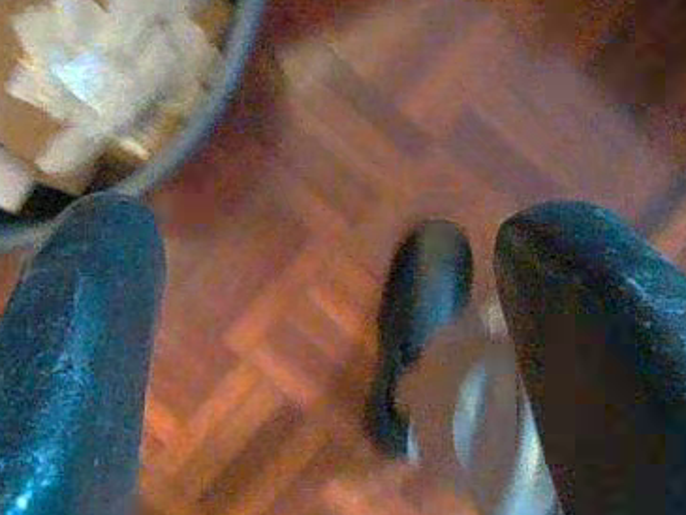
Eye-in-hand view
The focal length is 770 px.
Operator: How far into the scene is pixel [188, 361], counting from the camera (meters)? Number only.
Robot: 0.657
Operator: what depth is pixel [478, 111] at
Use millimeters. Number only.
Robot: 665
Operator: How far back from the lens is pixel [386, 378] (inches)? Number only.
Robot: 26.0
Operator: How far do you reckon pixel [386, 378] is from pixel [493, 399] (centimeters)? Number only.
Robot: 30.7
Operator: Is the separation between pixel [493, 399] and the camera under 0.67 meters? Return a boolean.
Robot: True
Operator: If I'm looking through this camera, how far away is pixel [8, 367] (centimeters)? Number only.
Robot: 6.3
